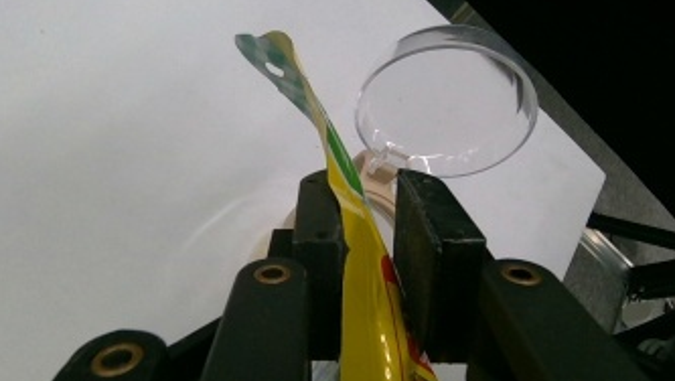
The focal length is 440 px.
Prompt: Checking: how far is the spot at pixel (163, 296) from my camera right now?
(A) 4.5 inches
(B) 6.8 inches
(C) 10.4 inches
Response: (C) 10.4 inches

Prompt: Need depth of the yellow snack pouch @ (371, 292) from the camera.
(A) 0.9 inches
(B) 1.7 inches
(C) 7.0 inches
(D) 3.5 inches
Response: (D) 3.5 inches

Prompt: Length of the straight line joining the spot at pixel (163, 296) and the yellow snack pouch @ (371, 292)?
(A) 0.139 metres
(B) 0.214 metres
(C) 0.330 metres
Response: (B) 0.214 metres

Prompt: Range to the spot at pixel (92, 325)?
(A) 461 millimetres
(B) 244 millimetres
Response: (B) 244 millimetres

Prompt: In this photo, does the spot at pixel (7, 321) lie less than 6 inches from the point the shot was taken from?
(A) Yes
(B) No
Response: (B) No

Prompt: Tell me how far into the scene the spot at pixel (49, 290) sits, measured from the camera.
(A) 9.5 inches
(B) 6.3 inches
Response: (A) 9.5 inches

